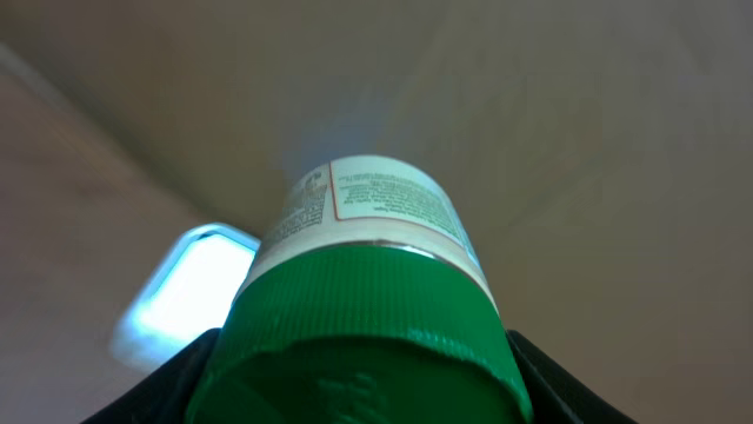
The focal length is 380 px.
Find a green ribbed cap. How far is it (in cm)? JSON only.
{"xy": [361, 340], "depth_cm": 5.9}
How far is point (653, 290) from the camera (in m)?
0.297
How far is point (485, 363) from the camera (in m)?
0.063
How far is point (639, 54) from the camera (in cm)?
21.9
